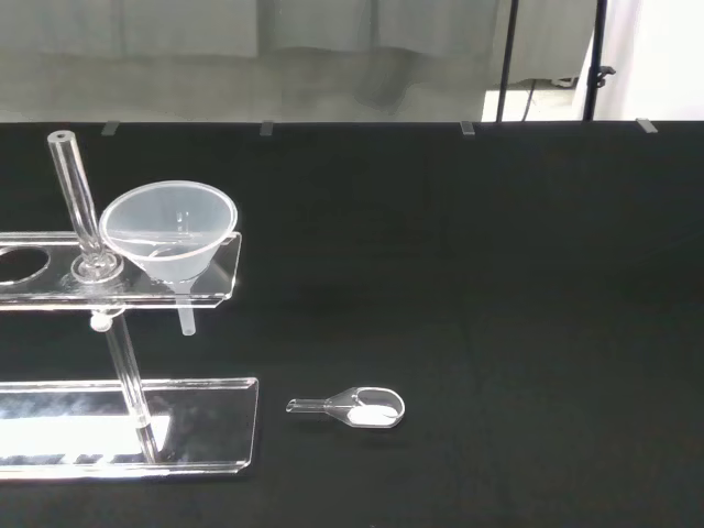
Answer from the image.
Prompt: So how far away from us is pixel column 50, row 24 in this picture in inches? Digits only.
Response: 47.0

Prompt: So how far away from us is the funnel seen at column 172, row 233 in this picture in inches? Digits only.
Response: 19.8

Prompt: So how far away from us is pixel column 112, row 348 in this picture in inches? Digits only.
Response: 20.9

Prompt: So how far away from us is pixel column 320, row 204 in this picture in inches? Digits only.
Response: 34.6

